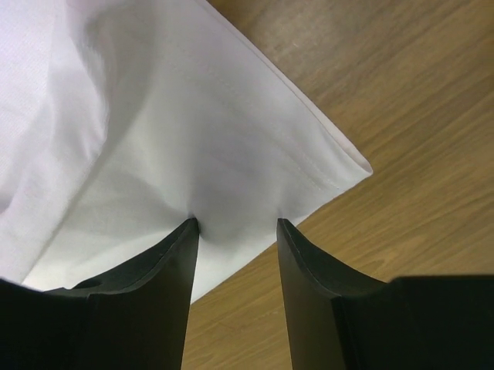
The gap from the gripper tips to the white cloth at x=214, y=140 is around 0.045 metres.
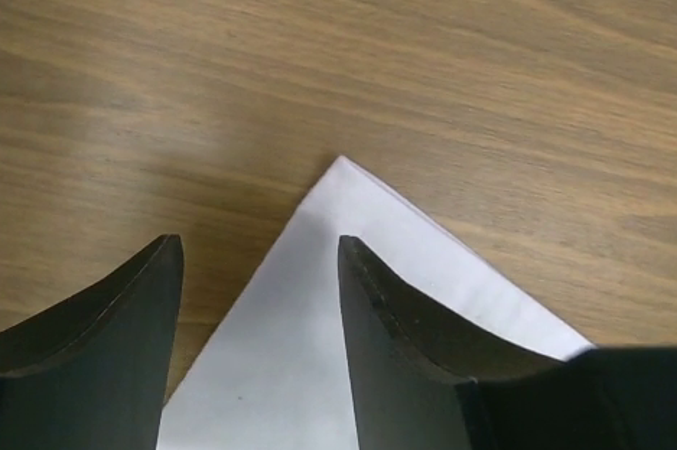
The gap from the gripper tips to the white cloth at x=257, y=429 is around 0.061 metres.
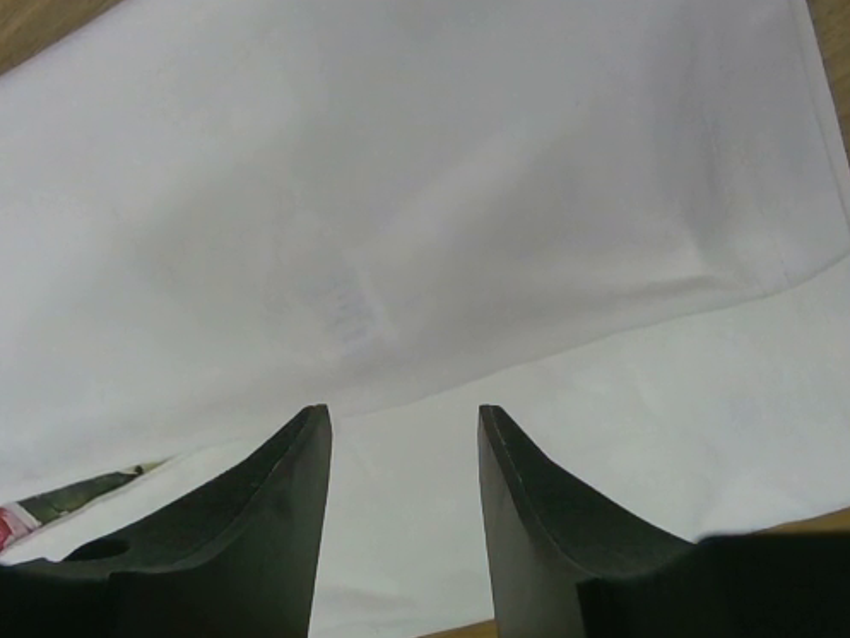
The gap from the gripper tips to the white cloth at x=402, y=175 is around 0.074 metres.
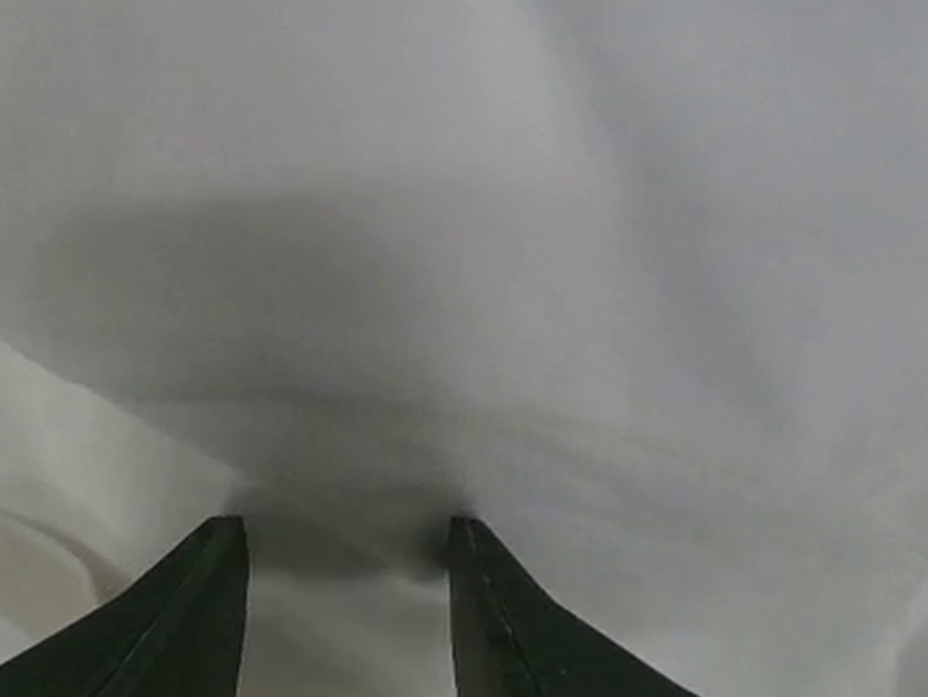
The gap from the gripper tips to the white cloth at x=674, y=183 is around 0.068 metres.
